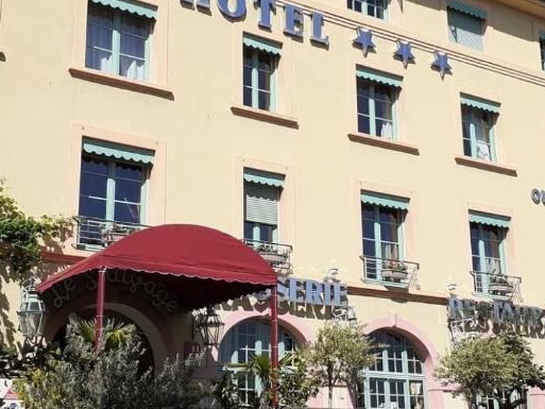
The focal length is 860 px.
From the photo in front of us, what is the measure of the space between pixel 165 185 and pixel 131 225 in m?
1.05

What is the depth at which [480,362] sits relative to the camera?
50.0ft

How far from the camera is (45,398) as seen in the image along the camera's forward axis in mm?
9366

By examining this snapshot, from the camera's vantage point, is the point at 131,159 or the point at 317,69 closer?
the point at 131,159

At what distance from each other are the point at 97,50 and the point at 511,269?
10415 millimetres

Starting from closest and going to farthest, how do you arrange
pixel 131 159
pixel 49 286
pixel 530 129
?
pixel 49 286 < pixel 131 159 < pixel 530 129

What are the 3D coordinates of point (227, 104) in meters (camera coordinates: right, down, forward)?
(-0.85, -1.90, 16.38)

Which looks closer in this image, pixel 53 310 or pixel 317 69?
pixel 53 310

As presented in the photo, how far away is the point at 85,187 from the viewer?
14640 millimetres

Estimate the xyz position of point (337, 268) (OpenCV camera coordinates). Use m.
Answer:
(1.26, 1.25, 16.72)

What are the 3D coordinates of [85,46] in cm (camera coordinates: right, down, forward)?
(-331, -280, 1520)

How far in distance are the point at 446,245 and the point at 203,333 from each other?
6.32 meters

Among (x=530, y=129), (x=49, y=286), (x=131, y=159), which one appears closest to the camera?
(x=49, y=286)

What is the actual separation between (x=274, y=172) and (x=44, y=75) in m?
4.65

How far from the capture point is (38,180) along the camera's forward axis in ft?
46.0

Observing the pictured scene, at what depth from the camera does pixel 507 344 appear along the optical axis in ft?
51.9

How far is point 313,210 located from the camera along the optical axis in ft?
55.2

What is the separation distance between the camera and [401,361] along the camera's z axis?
1736 centimetres

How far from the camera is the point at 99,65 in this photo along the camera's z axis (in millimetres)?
15459

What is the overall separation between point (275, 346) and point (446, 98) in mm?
9265

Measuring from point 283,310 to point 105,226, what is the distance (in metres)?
3.65

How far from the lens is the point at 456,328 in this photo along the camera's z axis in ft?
58.9

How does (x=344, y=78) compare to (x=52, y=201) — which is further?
(x=344, y=78)
